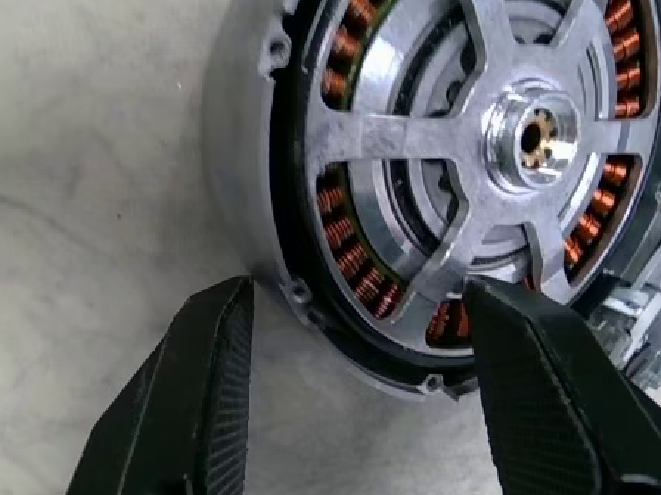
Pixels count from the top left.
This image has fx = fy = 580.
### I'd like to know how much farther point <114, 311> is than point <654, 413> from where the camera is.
About 2.8 cm

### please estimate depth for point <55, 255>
About 8.7 cm

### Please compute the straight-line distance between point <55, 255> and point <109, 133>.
About 2.1 cm

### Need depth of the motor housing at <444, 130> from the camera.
About 9.9 cm

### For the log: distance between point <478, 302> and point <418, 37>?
About 4.5 cm

